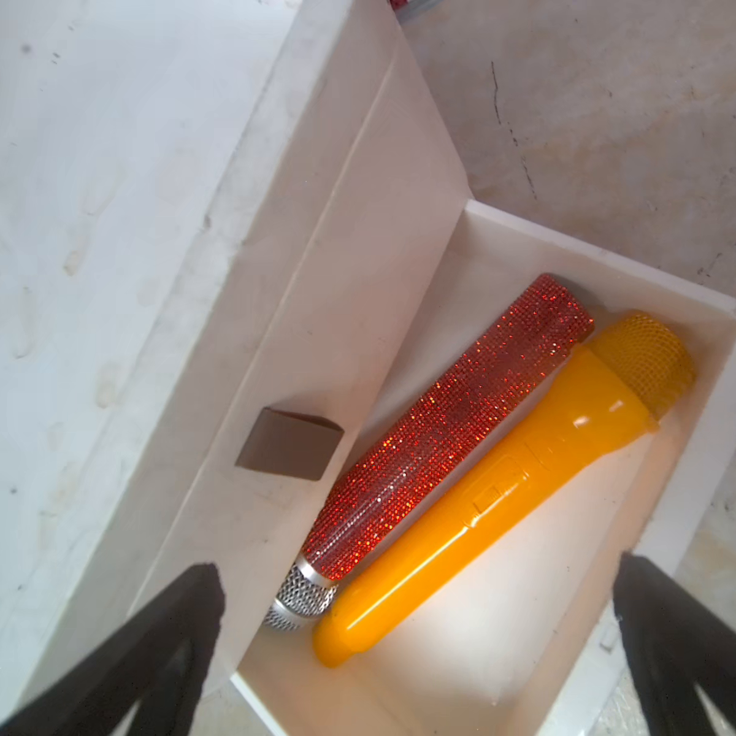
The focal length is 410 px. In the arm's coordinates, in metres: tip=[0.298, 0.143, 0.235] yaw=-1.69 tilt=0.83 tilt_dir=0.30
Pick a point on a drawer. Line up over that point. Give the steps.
Drawer: pixel (508, 637)
Going straight down, the gripper lands at: (527, 535)
Error right in the image ≈ -0.014 m
Error up in the image ≈ -0.049 m
Image right, in the arm's axes = (cos(yaw), sin(yaw)) = (cos(-1.69), sin(-1.69)) = (-0.119, -0.993)
Image up, in the arm's axes = (-sin(yaw), cos(yaw)) = (0.993, -0.119)
Move = error right × image right + error up × image up = -0.014 × (-0.119, -0.993) + (-0.049) × (0.993, -0.119) = (-0.047, 0.020) m
Target = tip + move = (0.298, 0.143) + (-0.047, 0.020) = (0.251, 0.163) m
Distance to move = √((-0.047)² + 0.020²) = 0.051 m
Lined up before moving (within 0.02 m)? 0.051 ≥ 0.02, so no
